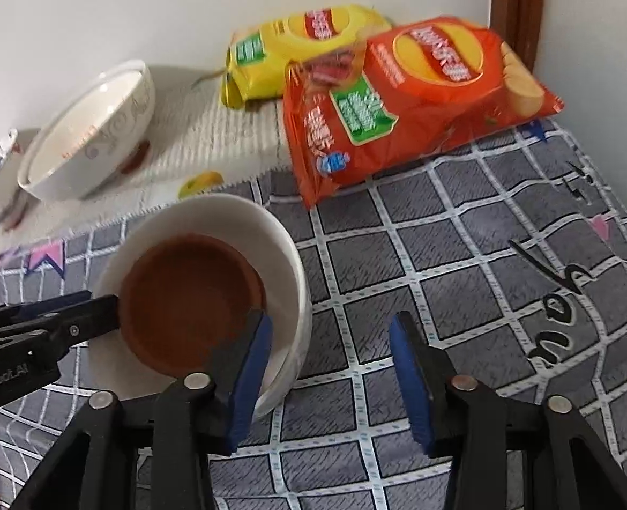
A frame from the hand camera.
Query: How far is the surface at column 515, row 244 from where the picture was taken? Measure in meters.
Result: 0.170 m
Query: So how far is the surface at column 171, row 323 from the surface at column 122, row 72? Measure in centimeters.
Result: 34.4 cm
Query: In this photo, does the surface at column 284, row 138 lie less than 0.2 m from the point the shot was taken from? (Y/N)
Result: N
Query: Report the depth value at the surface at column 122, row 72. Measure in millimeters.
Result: 311 mm
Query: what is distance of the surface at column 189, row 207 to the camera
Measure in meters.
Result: 0.169 m
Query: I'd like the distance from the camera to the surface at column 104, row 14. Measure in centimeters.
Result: 25.9 cm
